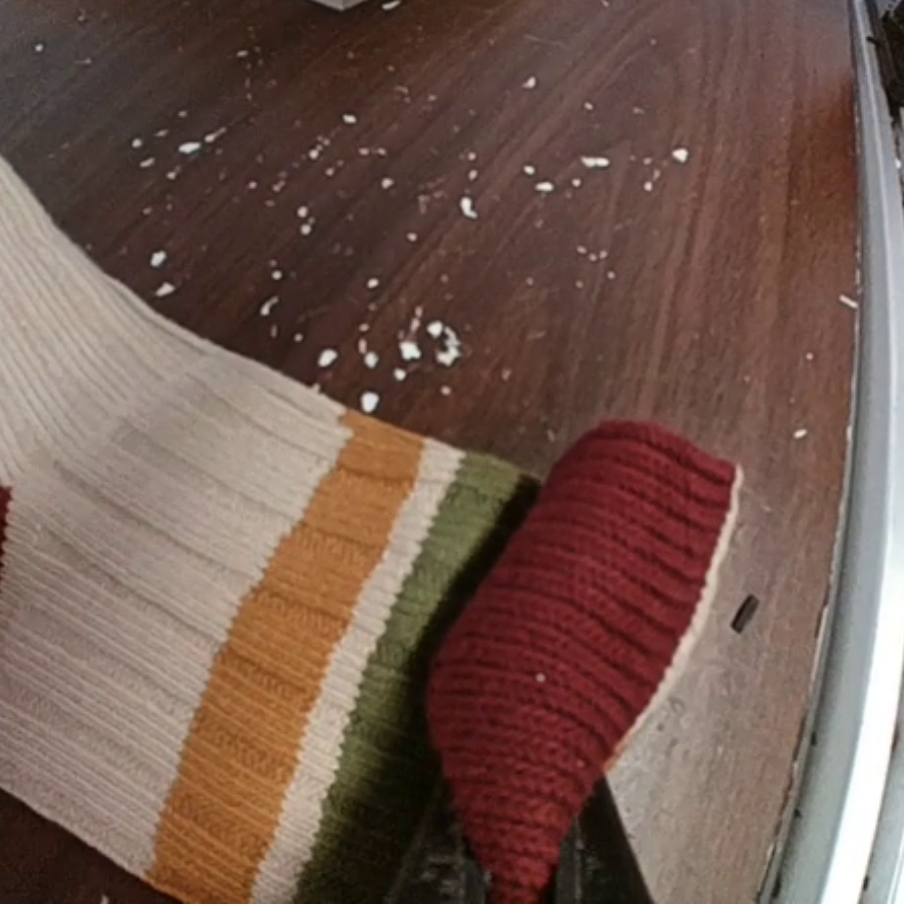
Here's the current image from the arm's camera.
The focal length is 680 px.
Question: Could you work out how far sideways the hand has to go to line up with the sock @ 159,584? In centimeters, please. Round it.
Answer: Left 6 cm

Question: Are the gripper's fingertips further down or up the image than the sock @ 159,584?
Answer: Down

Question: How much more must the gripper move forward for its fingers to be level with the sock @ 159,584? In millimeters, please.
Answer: 15 mm

